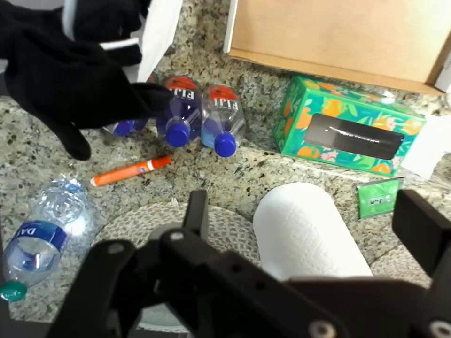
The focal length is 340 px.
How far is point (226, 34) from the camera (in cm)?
54.5
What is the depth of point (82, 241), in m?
0.625
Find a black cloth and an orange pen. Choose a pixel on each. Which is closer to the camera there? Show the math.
Black cloth: at (68, 85), depth ≈ 24.4 cm
Orange pen: at (148, 165), depth ≈ 53.5 cm
Compare the depths: 24.4 < 53.5
Closer: black cloth
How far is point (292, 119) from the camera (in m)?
0.566
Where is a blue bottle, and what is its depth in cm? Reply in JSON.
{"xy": [179, 125], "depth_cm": 46.4}
